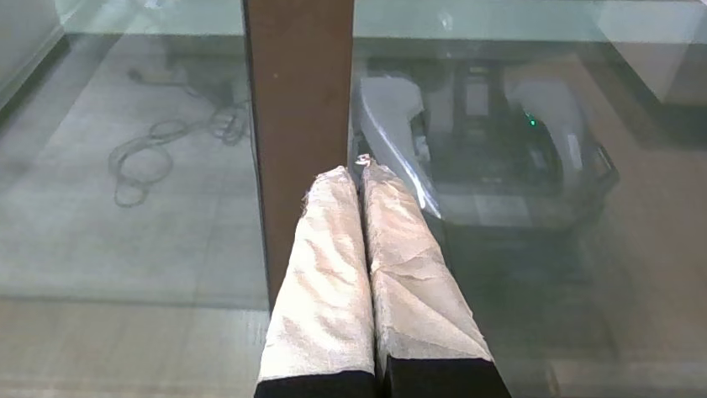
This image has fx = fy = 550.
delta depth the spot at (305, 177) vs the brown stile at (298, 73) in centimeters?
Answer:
5.3 cm
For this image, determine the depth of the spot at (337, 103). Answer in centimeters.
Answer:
32.9 cm
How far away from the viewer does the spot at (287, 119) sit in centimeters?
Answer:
33.4 cm
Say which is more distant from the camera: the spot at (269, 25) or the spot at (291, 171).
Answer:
the spot at (291, 171)
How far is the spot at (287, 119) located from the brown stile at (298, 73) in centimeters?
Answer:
3.3 cm
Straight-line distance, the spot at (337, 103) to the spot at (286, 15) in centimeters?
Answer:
6.2 cm
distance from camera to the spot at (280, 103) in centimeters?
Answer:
32.5 cm
